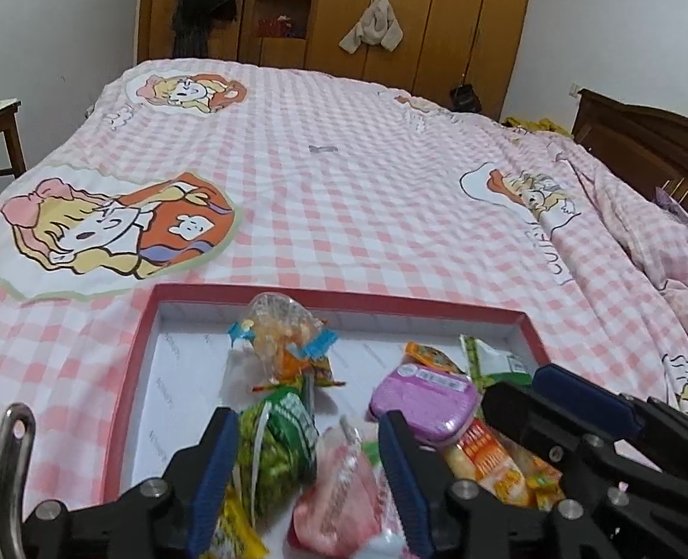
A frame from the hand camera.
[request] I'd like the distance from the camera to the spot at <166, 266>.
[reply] Approx. 26.6 cm.
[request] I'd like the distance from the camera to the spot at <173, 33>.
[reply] Approx. 233.9 cm.
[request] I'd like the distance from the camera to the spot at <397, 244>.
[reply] Approx. 39.4 cm.
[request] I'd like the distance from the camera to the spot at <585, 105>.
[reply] Approx. 167.2 cm.
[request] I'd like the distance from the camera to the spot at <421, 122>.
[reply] Approx. 92.8 cm.
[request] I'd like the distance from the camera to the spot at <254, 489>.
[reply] Approx. 13.2 cm.
